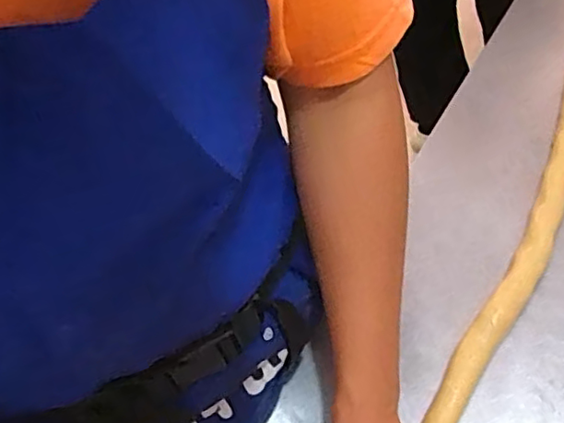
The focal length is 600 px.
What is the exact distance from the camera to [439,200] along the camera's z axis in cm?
66.3

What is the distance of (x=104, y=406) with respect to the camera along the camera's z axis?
425mm

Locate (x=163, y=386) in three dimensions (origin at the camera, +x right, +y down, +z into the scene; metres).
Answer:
(-0.075, 0.121, 0.431)

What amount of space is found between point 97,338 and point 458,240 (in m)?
0.393

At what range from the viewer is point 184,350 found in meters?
0.415

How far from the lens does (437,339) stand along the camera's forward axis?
58.1 cm

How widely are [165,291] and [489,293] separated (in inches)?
13.82

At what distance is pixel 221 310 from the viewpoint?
0.413 m

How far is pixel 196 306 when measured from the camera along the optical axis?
0.396 meters

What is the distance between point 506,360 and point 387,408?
172mm

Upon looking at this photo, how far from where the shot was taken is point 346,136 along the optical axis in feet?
1.416

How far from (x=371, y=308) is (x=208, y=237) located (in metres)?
0.137

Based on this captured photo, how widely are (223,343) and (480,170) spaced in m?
0.390

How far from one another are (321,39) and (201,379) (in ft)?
0.805

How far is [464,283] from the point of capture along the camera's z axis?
602 millimetres

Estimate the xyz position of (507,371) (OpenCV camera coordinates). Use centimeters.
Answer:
(22.0, 15.7, 54.4)

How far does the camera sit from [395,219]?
1.443ft

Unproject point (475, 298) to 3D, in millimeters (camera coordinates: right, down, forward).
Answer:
(200, 90, 589)
